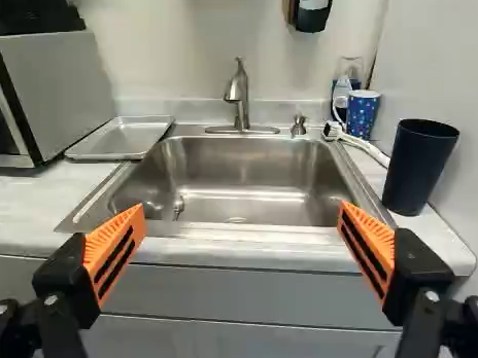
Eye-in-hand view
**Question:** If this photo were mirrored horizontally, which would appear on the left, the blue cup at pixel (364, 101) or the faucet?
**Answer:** the blue cup

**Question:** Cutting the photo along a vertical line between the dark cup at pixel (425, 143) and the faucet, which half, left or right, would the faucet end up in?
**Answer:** left

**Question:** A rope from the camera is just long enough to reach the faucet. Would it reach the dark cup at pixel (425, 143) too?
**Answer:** yes

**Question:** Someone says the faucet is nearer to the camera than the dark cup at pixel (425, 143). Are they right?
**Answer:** no

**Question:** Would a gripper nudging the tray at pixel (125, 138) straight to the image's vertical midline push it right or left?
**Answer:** right

